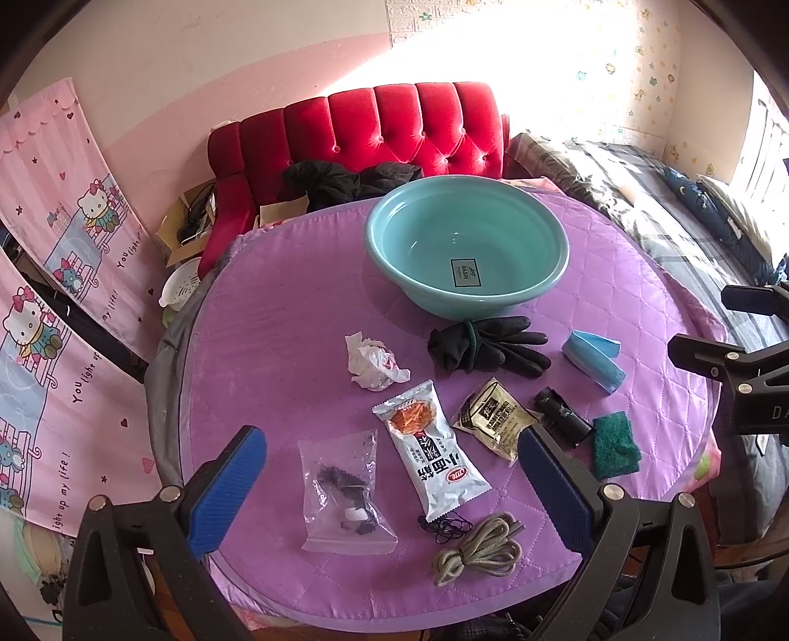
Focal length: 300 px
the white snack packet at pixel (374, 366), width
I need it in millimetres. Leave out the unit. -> 76
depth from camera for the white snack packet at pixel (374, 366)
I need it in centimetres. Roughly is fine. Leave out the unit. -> 31
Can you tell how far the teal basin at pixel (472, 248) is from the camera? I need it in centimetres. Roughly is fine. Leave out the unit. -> 46
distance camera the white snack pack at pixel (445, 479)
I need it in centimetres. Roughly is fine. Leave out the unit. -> 28
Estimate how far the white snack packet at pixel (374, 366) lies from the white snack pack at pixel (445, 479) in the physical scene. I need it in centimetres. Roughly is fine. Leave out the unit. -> 14
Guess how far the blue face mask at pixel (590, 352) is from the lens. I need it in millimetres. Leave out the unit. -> 310
